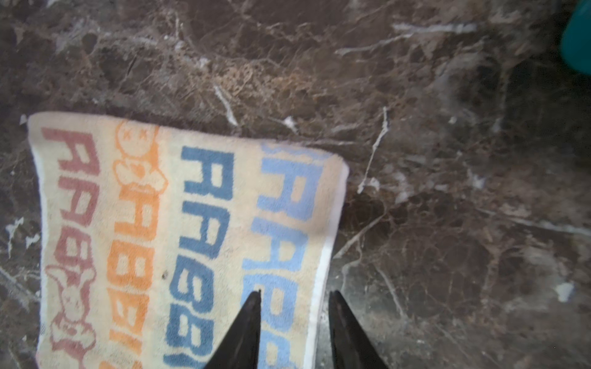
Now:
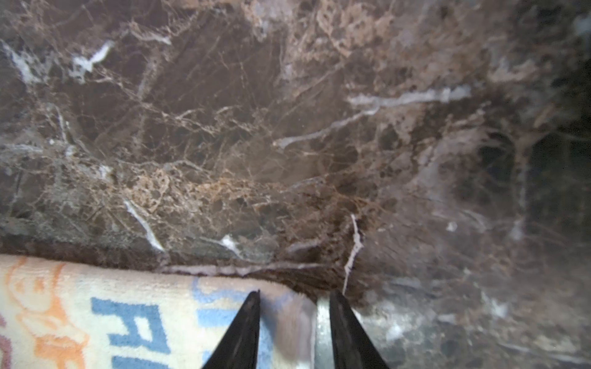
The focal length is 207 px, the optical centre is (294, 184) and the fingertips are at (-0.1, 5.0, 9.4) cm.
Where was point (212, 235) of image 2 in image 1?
[277, 116]
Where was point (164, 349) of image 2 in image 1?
[227, 195]
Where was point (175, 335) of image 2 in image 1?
[240, 180]
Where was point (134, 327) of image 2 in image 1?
[208, 174]
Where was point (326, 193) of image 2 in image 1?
[367, 90]
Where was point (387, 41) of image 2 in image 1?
out of view
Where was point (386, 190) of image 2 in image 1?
[411, 90]
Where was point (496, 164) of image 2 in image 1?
[487, 78]
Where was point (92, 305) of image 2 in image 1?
[182, 151]
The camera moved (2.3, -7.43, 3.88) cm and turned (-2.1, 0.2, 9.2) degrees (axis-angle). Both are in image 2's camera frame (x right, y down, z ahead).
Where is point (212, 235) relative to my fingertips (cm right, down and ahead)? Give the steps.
Same point in image 1: (277, 116)
Lens distortion: small
Corrected for the turn = (277, 116) rotated by (2.1, -0.2, -9.2) degrees = (265, 111)
Shift in y = 111 - 235 = -124 px
Pixels from centre = 111 - 184 = -73 px
Depth = (focal length * move down - pixels from centre * move ahead) / shift = (207 * (-7.43) - (-73) * 3.88) / (-124) = (-1538.01 - (-283.24)) / (-124) = -1254.77 / (-124) = 10.1 cm
Right of the camera ~ -4.0 cm
Down from the camera ~ 2.3 cm
From the fingertips = (right, down, depth) - fingertips = (-4.0, 2.3, 10.1) - (-0.1, 5.0, 9.4) = (-3.9, -2.7, 0.7) cm
Between the fingers? no
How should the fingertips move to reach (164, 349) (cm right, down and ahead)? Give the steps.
Same point in image 1: (227, 195)
Lens distortion: small
Corrected for the turn = (227, 195) rotated by (2.1, -0.2, -9.2) degrees = (228, 198)
Shift in y = 198 - 349 = -151 px
Pixels from centre = 198 - 184 = 14 px
Depth = (focal length * move down - pixels from centre * move ahead) / shift = (207 * (-7.43) - 14 * 3.88) / (-151) = (-1538.01 - 54.32) / (-151) = -1592.33 / (-151) = 10.5 cm
Right of the camera ~ -6.6 cm
Down from the camera ~ 7.9 cm
From the fingertips = (right, down, depth) - fingertips = (-6.6, 7.9, 10.5) - (-0.1, 5.0, 9.4) = (-6.5, 2.9, 1.1) cm
Between the fingers? no
